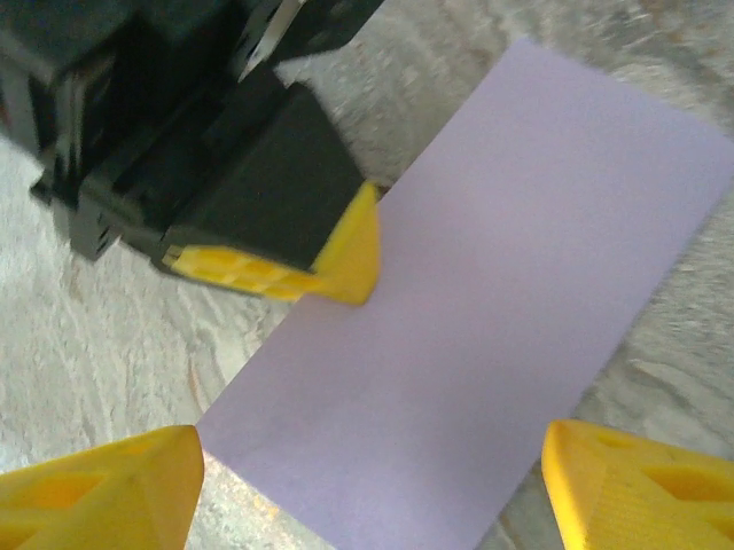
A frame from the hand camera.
Q1. Quick check: fingertips to the paper at pixel 388,418, along the approach axis, how far?
A1. 5.7 centimetres

Q2. How far to the left or right of where the gripper is pointing is the paper at pixel 388,418?
A2. right by 0.6 centimetres

